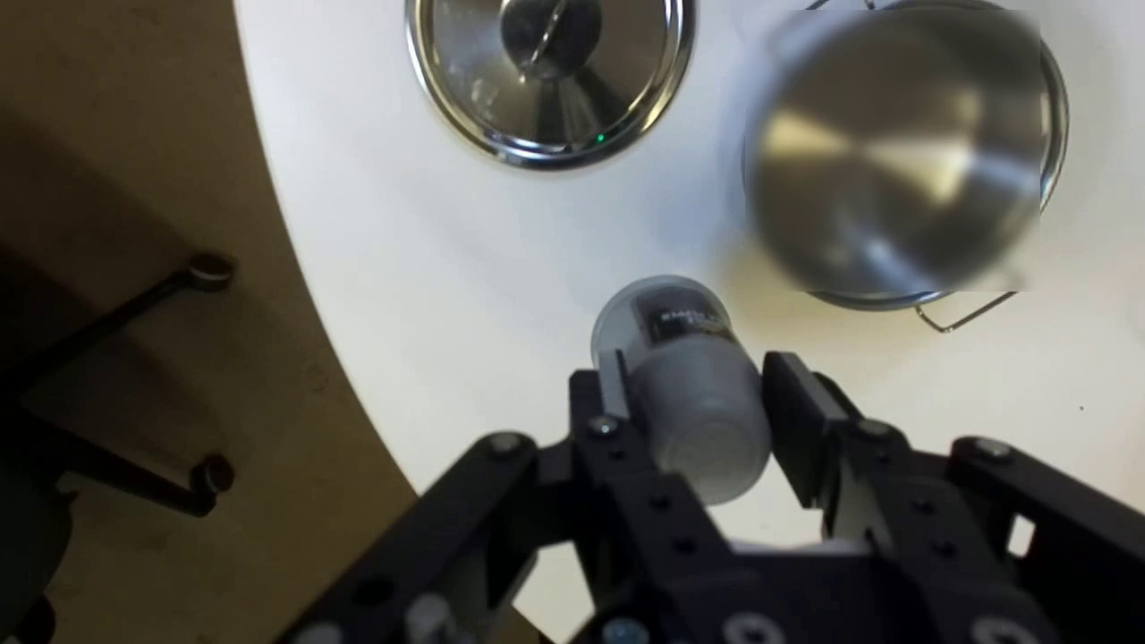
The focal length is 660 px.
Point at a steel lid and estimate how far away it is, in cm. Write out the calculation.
Pixel: (550, 99)
Endpoints: (420, 84), (678, 84)
Apparent span = 678 - 420 = 258 px
True span ~ 9.8 cm
Distance from the camera = focal length * true span / apparent span = 660 * 9.8 / 258 = 25.1 cm
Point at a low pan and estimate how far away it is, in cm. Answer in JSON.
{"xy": [894, 152], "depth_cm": 23.9}
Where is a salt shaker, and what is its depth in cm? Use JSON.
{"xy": [716, 420], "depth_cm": 15.4}
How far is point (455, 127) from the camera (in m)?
0.257
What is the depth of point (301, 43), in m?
0.254
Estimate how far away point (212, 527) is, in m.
1.417
